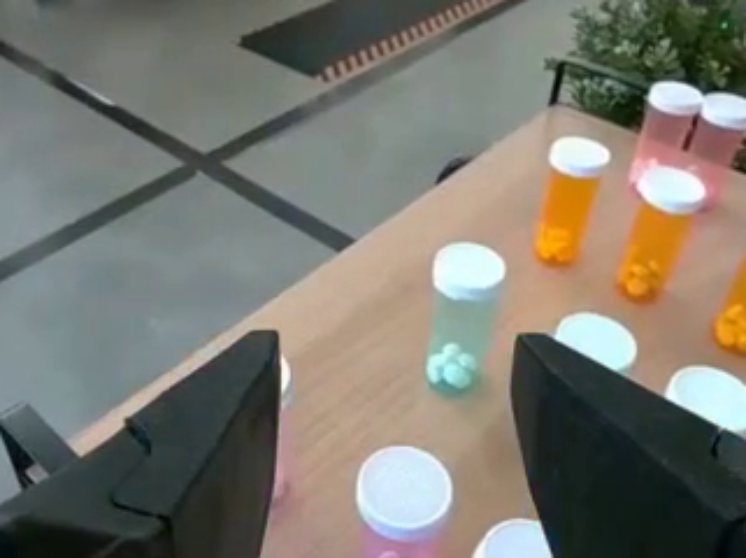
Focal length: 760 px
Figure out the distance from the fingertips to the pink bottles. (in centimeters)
10.5 centimeters
